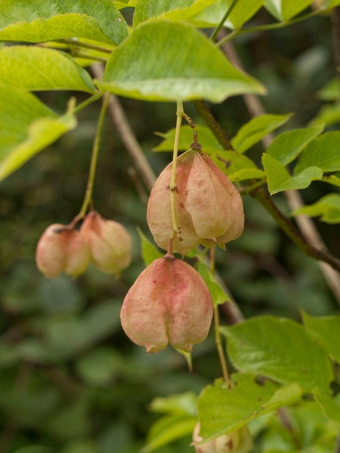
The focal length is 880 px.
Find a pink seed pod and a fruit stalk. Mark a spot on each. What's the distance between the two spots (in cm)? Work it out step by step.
Pink seed pod: at (195, 205), depth ≈ 29.7 cm
Fruit stalk: at (174, 164), depth ≈ 28.9 cm
Gap in the image plane ≈ 1.5 cm
Depth gap = 29.7 − 28.9 = 0.8 cm
Total distance = √(gap in the image plane² + depth gap²) = √(1.5² + 0.8²) = 1.7 cm
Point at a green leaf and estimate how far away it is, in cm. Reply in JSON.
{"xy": [173, 67], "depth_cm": 25.6}
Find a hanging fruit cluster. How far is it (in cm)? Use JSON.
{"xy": [171, 229], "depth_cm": 29.7}
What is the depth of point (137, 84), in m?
0.261
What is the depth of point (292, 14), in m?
0.398
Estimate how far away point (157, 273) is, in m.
0.304
